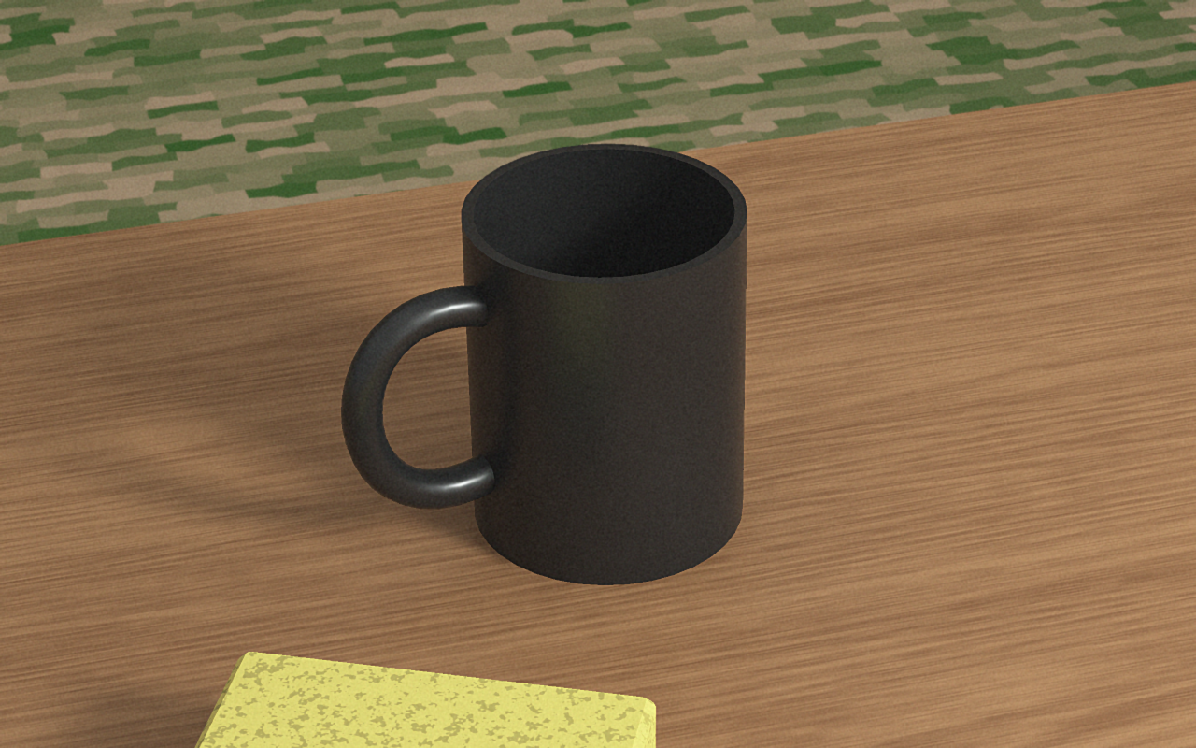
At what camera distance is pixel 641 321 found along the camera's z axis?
67.1 cm

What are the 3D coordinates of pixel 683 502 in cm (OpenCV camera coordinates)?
(2.1, 3.2, 70.4)

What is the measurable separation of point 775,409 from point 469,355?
0.107 meters

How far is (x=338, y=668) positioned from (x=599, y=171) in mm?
155

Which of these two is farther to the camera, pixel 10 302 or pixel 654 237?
pixel 10 302

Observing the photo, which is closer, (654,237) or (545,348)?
(545,348)

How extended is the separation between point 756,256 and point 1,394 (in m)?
0.222

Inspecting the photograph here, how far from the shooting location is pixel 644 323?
0.672 m

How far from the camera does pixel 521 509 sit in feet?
2.322

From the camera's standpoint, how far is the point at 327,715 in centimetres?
62.6

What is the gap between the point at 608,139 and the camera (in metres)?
2.607

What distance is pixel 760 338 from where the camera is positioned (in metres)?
0.808

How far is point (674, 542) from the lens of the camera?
0.709 metres

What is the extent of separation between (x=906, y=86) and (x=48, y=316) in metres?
1.934

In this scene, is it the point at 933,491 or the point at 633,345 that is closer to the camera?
the point at 633,345

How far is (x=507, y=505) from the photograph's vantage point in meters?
0.711

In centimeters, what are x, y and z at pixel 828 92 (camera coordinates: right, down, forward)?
(21.5, -26.3, 268.1)
